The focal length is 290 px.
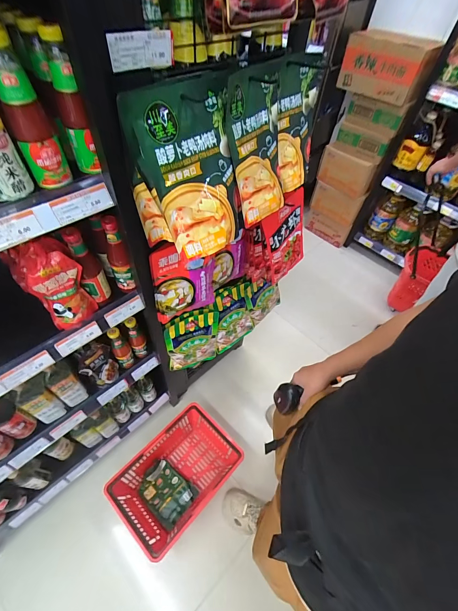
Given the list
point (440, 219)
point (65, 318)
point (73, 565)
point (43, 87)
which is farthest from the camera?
point (440, 219)

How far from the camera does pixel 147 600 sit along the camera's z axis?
3.107ft

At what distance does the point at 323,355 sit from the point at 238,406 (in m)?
0.560

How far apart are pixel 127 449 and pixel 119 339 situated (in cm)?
63.9

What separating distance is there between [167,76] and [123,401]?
988mm

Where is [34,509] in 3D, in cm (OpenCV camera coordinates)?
(-66.4, 69.4, 97.4)

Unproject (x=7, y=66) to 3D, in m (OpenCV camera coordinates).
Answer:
(-0.263, -0.284, 0.339)

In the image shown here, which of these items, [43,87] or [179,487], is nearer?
[43,87]

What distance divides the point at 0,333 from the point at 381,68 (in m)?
1.698

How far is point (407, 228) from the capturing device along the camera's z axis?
5.534 ft

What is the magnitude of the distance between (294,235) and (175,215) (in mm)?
490

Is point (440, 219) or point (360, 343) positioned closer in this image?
point (360, 343)

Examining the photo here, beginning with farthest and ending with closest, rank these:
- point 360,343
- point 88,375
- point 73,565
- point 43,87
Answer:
point 73,565
point 88,375
point 360,343
point 43,87

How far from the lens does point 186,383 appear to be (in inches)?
52.78

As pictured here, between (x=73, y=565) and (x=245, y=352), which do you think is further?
(x=245, y=352)

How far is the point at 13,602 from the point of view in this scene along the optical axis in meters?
0.935

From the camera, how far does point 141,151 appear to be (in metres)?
0.428

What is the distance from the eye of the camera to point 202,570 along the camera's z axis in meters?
0.993

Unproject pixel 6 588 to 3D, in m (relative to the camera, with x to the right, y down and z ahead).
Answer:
(-0.732, 0.933, 0.941)

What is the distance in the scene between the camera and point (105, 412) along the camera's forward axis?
3.322ft

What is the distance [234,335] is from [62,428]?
23.92 inches

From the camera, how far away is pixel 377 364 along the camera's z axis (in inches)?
12.34

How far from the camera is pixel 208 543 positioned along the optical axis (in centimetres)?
103.0
